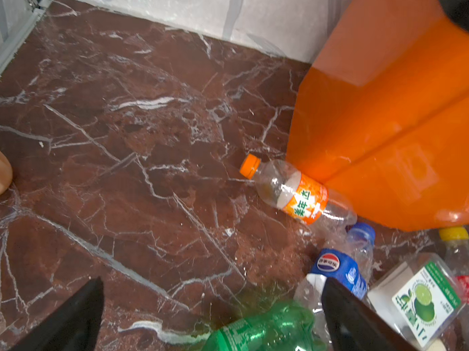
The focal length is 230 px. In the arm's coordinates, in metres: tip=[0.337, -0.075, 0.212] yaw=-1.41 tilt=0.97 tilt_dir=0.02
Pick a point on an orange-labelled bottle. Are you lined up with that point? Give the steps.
Orange-labelled bottle: at (305, 203)
Going straight down, the gripper lands at: (176, 293)
Error right in the image ~ 0.152 m
Error up in the image ~ 0.093 m
Image right, in the arm's axes = (cos(yaw), sin(yaw)) = (cos(-1.41), sin(-1.41)) = (0.160, -0.987)
Image up, in the arm's axes = (-sin(yaw), cos(yaw)) = (0.987, 0.160)
Move = error right * image right + error up * image up = 0.152 * (0.160, -0.987) + 0.093 * (0.987, 0.160) = (0.116, -0.135) m
Target = tip + move = (0.337, -0.075) + (0.116, -0.135) = (0.453, -0.210) m
Length of the move = sqrt(0.116**2 + (-0.135)**2) = 0.178 m
Lined up (within 0.02 m)? 0.178 >= 0.02, so no
